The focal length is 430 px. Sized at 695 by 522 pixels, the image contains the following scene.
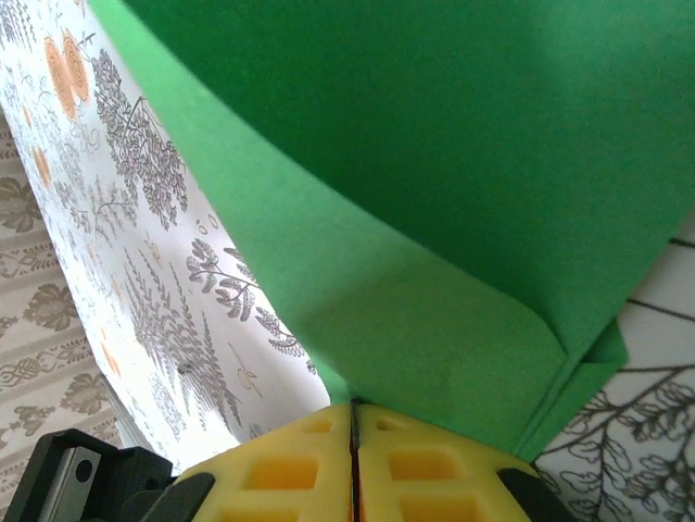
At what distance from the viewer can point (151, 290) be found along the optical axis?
211 mm

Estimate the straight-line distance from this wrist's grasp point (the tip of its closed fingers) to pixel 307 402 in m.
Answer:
0.027

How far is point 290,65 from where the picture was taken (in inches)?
2.64

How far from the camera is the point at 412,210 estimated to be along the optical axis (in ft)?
0.209

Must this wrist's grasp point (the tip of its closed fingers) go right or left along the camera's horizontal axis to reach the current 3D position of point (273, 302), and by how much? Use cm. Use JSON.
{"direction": "left", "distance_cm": 1.8}

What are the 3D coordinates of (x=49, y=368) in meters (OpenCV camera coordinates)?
(-0.418, 0.149, 0.581)

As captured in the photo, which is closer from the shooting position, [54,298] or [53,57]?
[53,57]

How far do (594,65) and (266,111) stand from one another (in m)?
0.048

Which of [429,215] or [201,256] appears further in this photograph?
[201,256]

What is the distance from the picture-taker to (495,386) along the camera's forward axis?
0.063 metres

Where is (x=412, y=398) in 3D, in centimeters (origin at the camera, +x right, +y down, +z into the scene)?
(1.1, 2.6, 7.9)

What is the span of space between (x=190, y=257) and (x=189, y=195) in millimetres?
27

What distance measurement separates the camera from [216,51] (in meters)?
0.071

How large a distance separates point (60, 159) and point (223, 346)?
0.766 feet

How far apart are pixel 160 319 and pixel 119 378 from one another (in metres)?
0.276

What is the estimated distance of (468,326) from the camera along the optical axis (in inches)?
2.46

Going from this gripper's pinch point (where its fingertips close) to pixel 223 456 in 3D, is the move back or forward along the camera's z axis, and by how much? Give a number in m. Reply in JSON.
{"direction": "back", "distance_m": 0.026}

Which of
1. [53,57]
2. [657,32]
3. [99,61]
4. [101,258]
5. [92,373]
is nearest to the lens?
[657,32]

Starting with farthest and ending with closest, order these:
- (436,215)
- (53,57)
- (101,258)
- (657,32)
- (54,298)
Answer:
(54,298) → (101,258) → (53,57) → (436,215) → (657,32)

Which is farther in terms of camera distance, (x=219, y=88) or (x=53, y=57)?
(x=53, y=57)

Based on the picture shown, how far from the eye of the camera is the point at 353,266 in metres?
0.072

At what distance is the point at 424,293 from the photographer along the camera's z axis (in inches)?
2.59

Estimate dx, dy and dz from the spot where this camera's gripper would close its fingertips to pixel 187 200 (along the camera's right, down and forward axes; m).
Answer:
(-0.054, -0.055, 0.043)

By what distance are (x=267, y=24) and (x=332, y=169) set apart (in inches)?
0.98

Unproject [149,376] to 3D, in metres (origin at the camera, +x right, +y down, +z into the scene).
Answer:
(-0.143, 0.082, 0.298)

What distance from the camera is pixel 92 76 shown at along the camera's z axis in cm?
17.3
